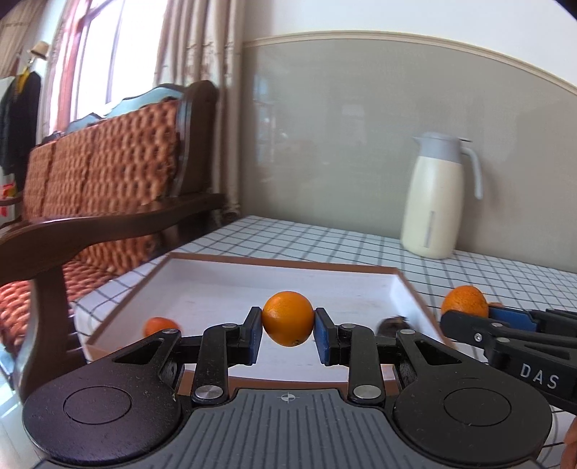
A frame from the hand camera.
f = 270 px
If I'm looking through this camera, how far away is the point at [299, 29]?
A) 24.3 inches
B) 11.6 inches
A
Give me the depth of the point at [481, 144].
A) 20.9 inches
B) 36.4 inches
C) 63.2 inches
A
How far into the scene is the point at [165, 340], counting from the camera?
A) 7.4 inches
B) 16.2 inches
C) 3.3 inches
C
